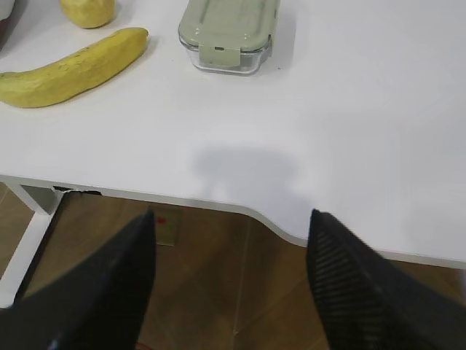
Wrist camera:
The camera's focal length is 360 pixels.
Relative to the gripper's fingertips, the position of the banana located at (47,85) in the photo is higher.
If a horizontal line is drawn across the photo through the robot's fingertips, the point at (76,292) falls below it.
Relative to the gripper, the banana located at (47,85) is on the left.
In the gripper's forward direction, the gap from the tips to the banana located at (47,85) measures 29.0 cm.
